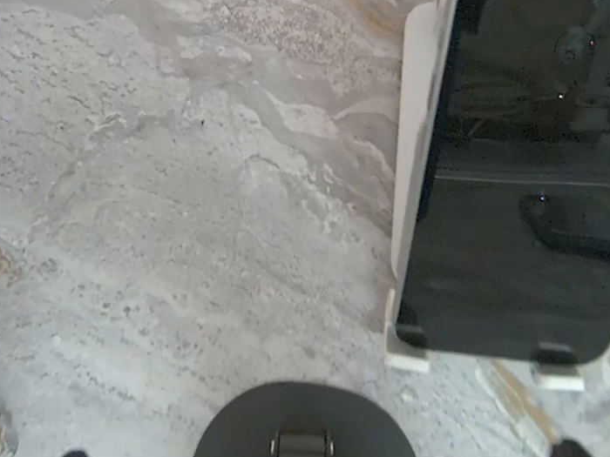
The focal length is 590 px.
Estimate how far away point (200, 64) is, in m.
0.249
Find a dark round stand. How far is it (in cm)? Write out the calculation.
Position in the image: (262, 435)
Opposite edges: (201, 437), (408, 444)
Span in pixels = √((408 - 201)² + (444 - 437)²) = 207 px
Real span ≈ 7.3 cm
Depth = focal length × real span / span in pixels = 590 × 7.3 / 207 = 20.8 cm
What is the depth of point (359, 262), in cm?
22.4
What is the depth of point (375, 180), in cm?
23.2
